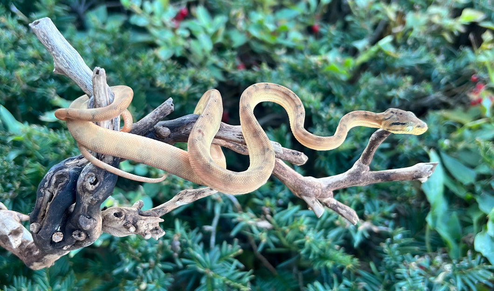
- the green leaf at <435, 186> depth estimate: 18in
